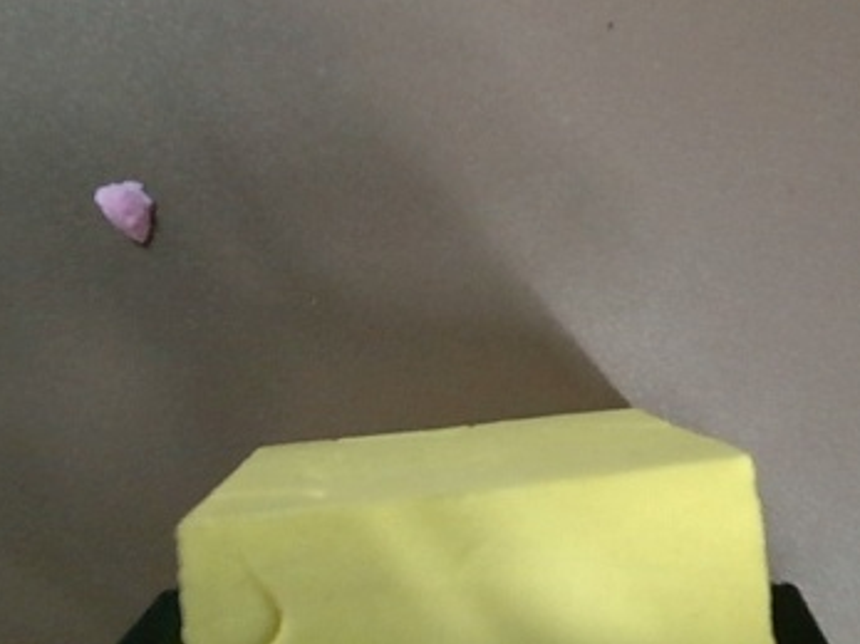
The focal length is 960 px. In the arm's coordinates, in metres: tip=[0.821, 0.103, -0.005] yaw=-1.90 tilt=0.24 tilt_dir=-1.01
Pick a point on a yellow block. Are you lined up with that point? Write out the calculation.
Yellow block: at (467, 635)
Spot straight below the gripper: (482, 603)
Gap right in the image ≈ -0.007 m
Gap up in the image ≈ 0.015 m, ignoring height (the point only appears below the landing spot because of the viewpoint)
Image right, in the arm's axes = (cos(yaw), sin(yaw)) = (cos(-1.90), sin(-1.90)) = (-0.323, -0.946)
Image up, in the arm's axes = (-sin(yaw), cos(yaw)) = (0.946, -0.323)
Move = gap right * image right + gap up * image up = -0.007 * (-0.323, -0.946) + 0.015 * (0.946, -0.323) = (0.016, 0.002) m
New position = tip + move = (0.821, 0.103) + (0.016, 0.002) = (0.837, 0.105) m
Distance to move = sqrt(0.016^2 + 0.002^2) = 0.016 m
Lined up (within 0.02 m)? 0.016 < 0.02, so yes
